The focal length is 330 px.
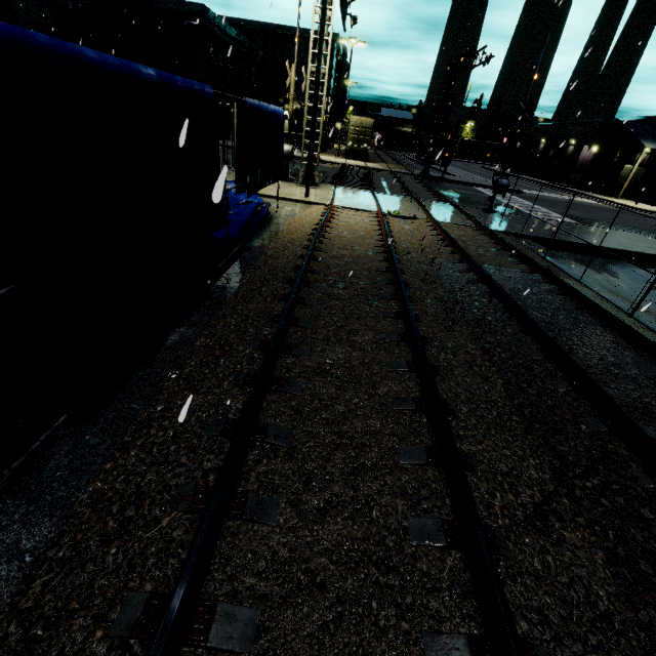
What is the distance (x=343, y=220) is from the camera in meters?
11.9

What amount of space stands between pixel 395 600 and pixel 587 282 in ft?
35.8

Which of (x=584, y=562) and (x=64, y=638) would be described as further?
(x=584, y=562)

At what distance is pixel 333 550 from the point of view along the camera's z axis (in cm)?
252

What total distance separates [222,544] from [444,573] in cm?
168

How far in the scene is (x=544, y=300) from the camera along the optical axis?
762 cm

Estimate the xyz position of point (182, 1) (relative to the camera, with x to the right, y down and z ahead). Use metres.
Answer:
(-12.98, -29.22, 29.36)

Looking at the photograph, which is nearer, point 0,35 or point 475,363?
point 0,35

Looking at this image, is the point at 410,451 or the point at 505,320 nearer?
the point at 410,451

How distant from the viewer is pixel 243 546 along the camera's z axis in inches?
96.7

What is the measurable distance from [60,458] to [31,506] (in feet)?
1.48

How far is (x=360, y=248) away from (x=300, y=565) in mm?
7884

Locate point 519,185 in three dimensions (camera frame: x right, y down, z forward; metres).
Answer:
(23.86, -17.85, 40.94)

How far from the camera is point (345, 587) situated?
2.33 meters

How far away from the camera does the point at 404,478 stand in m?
3.14

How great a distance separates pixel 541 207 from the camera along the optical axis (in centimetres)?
2464

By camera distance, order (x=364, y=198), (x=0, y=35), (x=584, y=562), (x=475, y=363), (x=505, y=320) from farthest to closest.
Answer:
1. (x=364, y=198)
2. (x=505, y=320)
3. (x=475, y=363)
4. (x=584, y=562)
5. (x=0, y=35)

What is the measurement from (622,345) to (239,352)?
689cm

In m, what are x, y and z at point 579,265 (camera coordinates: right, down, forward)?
(8.77, -2.16, 11.43)

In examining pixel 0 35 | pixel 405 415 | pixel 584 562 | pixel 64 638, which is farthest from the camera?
pixel 405 415

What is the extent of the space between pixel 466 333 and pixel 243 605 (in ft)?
17.0

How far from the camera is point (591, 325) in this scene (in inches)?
266

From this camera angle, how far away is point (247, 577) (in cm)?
230
